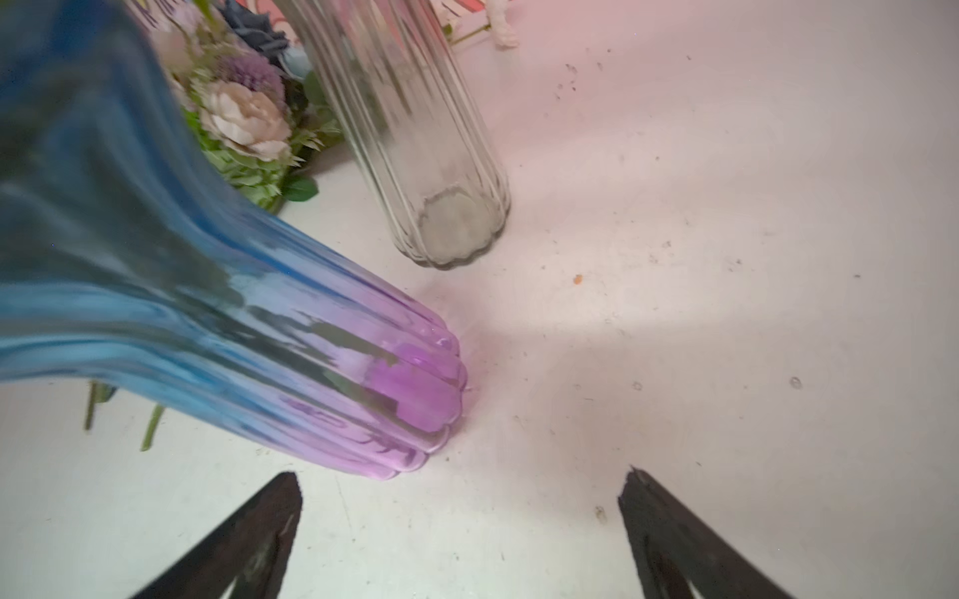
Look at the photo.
How far off is the stem at (x=148, y=446) from the hand's fingertips (inches)? Roughly is fine. Digits only. Answer: 14
